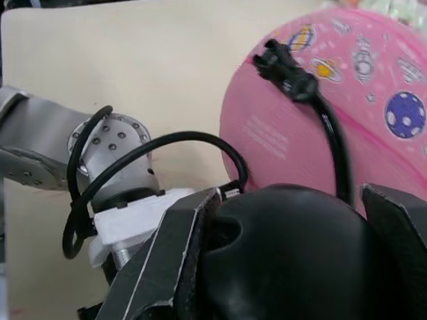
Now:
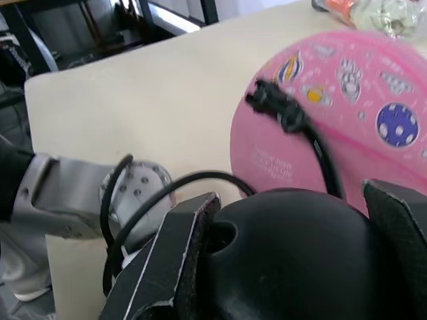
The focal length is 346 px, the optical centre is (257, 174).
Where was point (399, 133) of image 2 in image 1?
[405, 123]
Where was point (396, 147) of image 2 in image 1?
[400, 137]
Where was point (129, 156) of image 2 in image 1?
[109, 108]
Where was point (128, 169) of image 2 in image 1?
[104, 121]
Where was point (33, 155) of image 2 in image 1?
out of view
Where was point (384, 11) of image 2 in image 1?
[392, 8]
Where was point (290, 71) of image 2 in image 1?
[301, 40]
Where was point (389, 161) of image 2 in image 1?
[390, 151]
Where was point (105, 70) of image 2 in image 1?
[93, 17]
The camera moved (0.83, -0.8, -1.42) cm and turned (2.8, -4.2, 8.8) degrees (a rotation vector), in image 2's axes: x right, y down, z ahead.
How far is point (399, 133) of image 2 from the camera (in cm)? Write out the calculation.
In image 1: (405, 123)
Lens distortion: small
Without the rotation = (405, 123) rotated by (-2.8, 4.2, -8.8) degrees = (426, 114)
Disparity in x = 426 - 399 = 27 px
Pixels from centre = 426 - 257 = 169 px
Depth = (focal length * move right - pixels from centre * move ahead) / disparity = (346 * 0.83 - 169 * (-1.42)) / 27 = (287.18 - (-239.98)) / 27 = 527.16 / 27 = 19.5 cm
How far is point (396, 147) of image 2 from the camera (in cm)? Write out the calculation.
In image 1: (400, 137)
Lens distortion: small
Without the rotation = (400, 137) rotated by (-2.8, 4.2, -8.8) degrees = (423, 129)
Disparity in x = 423 - 396 = 27 px
Pixels from centre = 423 - 257 = 166 px
Depth = (focal length * move right - pixels from centre * move ahead) / disparity = (346 * 0.83 - 166 * (-1.42)) / 27 = (287.18 - (-235.72)) / 27 = 522.9 / 27 = 19.4 cm
